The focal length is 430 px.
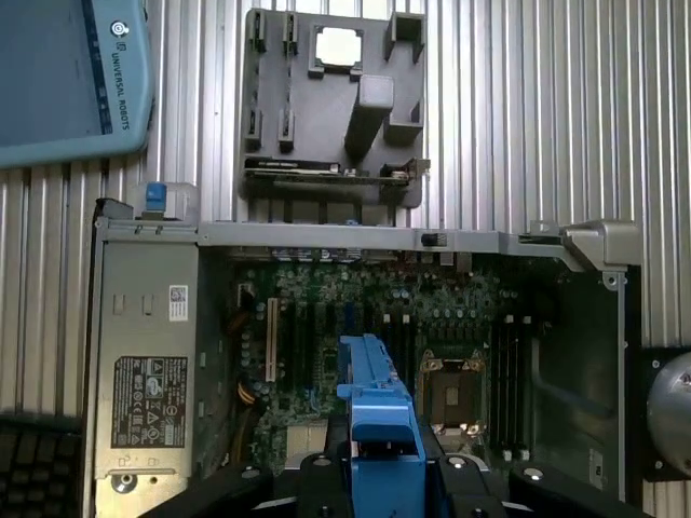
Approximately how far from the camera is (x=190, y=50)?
18.72 inches

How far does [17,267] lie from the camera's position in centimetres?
45.6

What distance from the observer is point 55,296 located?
1.498 feet

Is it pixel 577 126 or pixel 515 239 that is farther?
pixel 577 126

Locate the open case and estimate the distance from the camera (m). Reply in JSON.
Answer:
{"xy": [356, 231], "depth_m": 0.312}

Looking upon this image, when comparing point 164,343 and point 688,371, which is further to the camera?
point 688,371

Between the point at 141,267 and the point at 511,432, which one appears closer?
the point at 141,267

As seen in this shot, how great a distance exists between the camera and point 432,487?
105 mm

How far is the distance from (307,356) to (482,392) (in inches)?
7.81

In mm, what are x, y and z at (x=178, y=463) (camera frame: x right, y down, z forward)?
(-118, 142, 299)

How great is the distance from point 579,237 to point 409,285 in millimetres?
181

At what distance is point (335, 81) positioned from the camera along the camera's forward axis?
0.48 meters

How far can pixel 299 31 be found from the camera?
47.6cm

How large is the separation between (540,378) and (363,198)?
281 millimetres

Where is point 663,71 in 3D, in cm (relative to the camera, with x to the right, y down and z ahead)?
(40.4, -24.4, 53.2)

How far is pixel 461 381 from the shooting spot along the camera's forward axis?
1.535ft

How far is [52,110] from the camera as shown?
17.12 inches

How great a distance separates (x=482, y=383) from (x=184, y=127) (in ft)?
1.43
